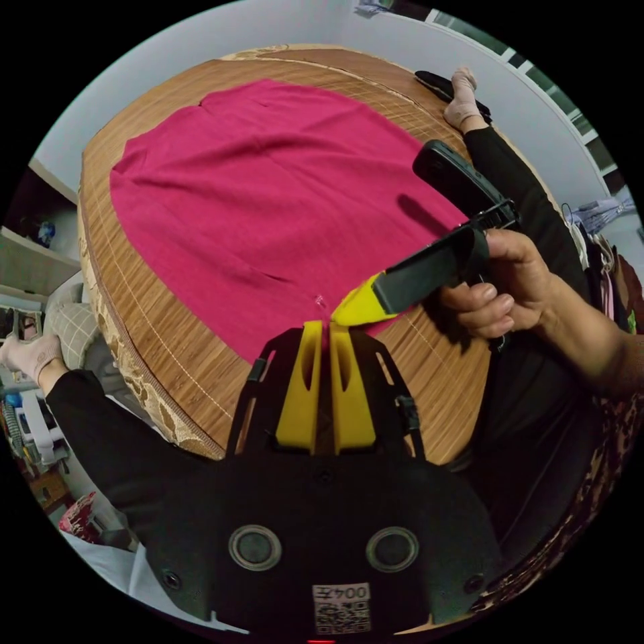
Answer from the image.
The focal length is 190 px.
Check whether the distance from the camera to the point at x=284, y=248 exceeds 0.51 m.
no

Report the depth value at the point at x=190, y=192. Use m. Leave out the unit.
0.218

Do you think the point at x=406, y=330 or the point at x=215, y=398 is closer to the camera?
point at x=215, y=398

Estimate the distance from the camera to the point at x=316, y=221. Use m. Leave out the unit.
0.242

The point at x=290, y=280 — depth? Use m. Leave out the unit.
0.240

